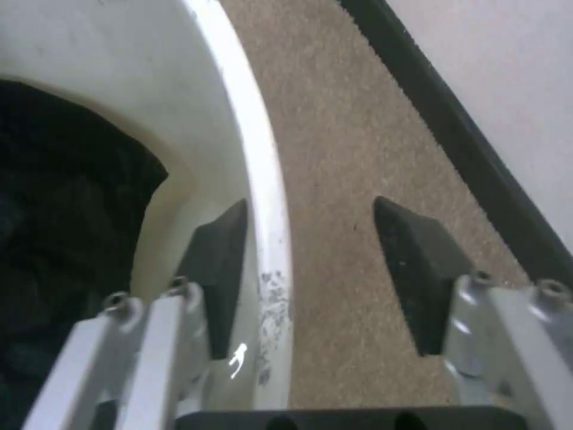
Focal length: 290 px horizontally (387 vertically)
How far away does the point at (290, 61) sit from the point where this was shot? -> 16.6 inches
Distance, the point at (349, 355) to the point at (422, 169)? -> 7.9 inches
Need depth of the point at (265, 69) from the camera. -> 16.4 inches
Estimate the distance that separates the point at (290, 61) and the point at (272, 172). -> 14.1 inches
From where this photo was taken, how far away is the point at (256, 122)? -> 4.2 inches
Check the photo: how much farther is the point at (349, 355) than the point at (272, 172)? -> 9.2 inches
Determine the distance from the point at (422, 381) to the point at (265, 69). -> 14.3 inches
What's the distance from my viewpoint to the point at (422, 169)? -> 14.7 inches
